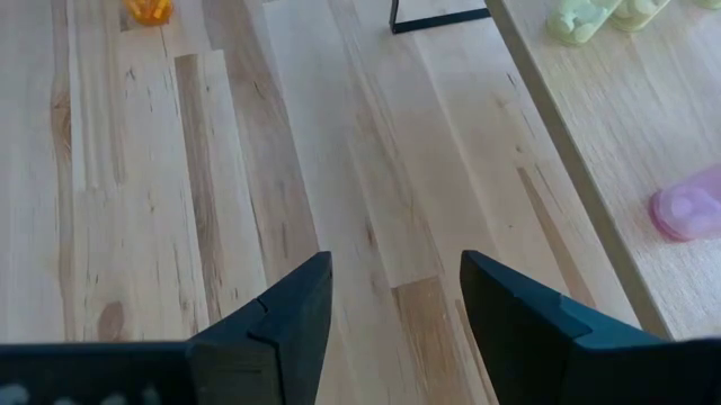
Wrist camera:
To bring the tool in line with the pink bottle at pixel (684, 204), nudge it right.
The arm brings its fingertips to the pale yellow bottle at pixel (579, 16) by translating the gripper 3.6 inches to the right, 3.1 inches up and 3.9 inches forward.
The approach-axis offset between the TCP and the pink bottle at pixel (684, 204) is 1.3 inches.
